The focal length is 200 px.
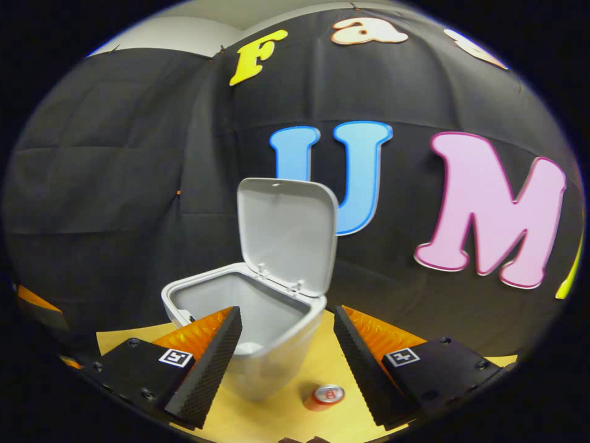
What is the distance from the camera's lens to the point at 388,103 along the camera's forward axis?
0.298 metres

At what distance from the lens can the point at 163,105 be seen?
54.2cm

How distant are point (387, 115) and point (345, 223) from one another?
282 mm

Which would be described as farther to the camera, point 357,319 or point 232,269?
point 232,269

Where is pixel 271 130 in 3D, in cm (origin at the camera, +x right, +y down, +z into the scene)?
(-6.2, -28.6, 49.0)

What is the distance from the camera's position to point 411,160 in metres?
0.306

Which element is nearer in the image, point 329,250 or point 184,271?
point 329,250

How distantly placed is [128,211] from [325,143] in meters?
0.873

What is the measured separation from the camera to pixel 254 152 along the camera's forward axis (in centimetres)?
54.8

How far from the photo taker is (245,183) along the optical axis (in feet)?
1.007

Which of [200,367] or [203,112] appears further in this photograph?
[203,112]

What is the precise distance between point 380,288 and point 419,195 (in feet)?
0.844

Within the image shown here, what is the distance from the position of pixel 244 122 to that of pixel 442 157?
55.9 centimetres

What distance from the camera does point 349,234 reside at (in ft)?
1.414

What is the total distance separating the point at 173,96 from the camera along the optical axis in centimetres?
53.0

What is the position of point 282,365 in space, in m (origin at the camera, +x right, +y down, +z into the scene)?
(-0.017, 0.246, 0.222)

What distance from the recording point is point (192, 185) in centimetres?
62.6

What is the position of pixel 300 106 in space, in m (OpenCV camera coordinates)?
(0.016, -0.334, 0.423)

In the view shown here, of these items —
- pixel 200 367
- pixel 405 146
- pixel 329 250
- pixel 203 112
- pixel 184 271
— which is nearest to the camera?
pixel 200 367

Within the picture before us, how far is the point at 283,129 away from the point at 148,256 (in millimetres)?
824

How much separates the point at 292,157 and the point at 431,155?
0.323 metres

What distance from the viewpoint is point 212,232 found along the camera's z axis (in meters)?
0.647

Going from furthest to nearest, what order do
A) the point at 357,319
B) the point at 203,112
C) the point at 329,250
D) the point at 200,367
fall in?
the point at 203,112 > the point at 329,250 > the point at 357,319 > the point at 200,367
